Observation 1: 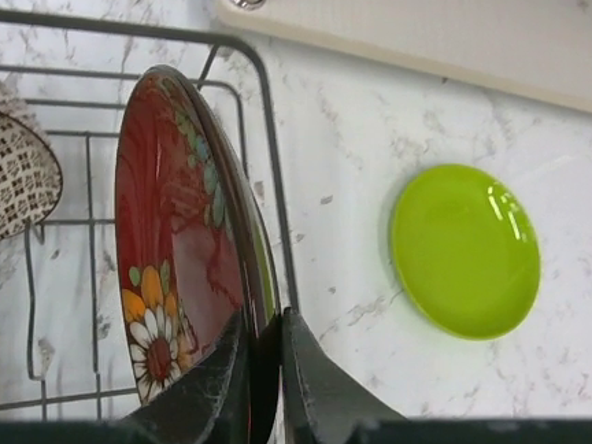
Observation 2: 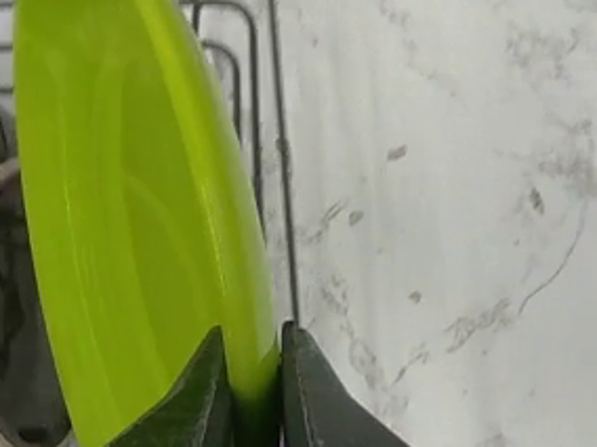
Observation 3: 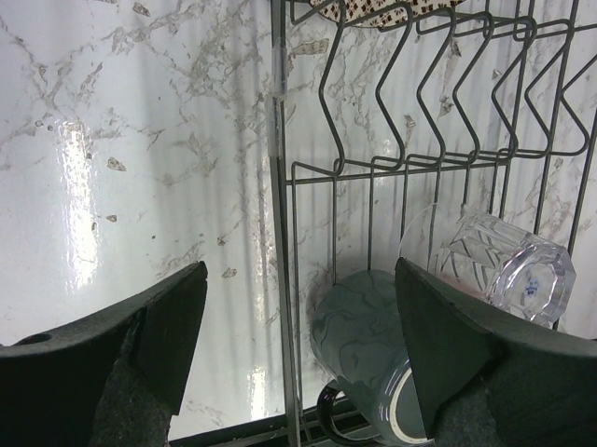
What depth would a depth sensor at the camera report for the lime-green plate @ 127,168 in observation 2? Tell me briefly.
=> Around 21.3 cm.
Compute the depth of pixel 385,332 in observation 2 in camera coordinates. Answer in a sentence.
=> Pixel 385,332 in observation 2 sits about 38.9 cm away.
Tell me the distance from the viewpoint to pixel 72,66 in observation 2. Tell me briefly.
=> Maybe 21.4 cm.
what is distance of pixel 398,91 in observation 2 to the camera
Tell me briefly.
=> Estimated at 42.4 cm.
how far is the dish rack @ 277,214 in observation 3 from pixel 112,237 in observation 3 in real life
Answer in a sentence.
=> The distance is about 11.0 cm.
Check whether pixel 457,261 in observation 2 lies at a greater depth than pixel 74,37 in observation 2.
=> yes
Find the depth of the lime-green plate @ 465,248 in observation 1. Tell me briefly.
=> 46.5 cm from the camera.
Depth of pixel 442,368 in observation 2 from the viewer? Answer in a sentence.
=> It's 38.7 cm away.
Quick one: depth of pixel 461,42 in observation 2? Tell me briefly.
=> Roughly 43.5 cm from the viewpoint.
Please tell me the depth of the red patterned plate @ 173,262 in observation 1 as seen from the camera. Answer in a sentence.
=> The depth is 21.7 cm.
